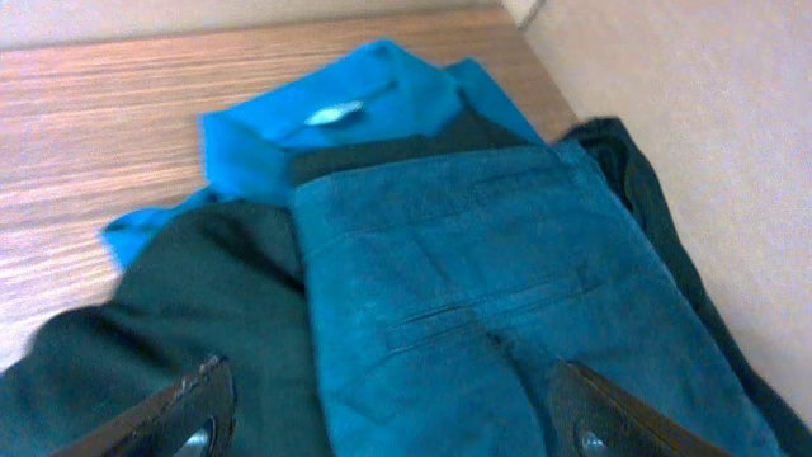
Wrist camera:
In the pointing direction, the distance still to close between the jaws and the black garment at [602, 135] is 25.8 cm.
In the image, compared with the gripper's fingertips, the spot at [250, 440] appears lower.
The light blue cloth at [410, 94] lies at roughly 29.5 cm from the camera.
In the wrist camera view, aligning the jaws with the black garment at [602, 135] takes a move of 15.8 cm to the right and 0.2 cm up.
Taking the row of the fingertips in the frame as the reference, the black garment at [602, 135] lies above it.
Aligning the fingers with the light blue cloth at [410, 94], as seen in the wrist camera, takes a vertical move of 3.5 cm up.
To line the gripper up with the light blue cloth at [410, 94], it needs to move 0.4 cm to the right.
